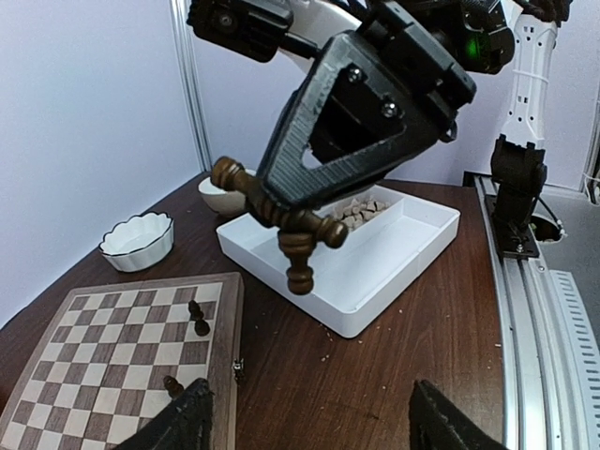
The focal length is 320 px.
Counting only the direction the gripper points, the white tray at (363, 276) is ahead of the jaw tips by 28.3 centimetres.
Counting only the direction the gripper points, the board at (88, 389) is ahead of the jaw tips by 9.3 centimetres.
In the photo, the board is found to the left of the gripper.
